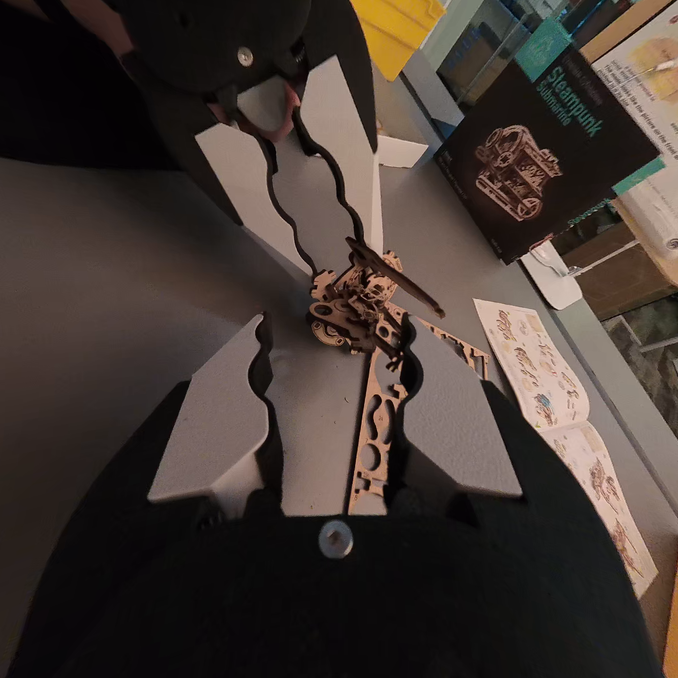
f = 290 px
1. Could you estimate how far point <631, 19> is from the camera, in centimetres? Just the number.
33.0
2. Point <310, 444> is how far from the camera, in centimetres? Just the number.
17.4
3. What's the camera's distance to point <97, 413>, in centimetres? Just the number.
13.1
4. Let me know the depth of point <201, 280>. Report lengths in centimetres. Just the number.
18.1
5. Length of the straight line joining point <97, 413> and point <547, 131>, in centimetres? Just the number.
48.1
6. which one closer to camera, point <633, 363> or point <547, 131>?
point <547, 131>
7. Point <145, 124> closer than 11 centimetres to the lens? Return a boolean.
False
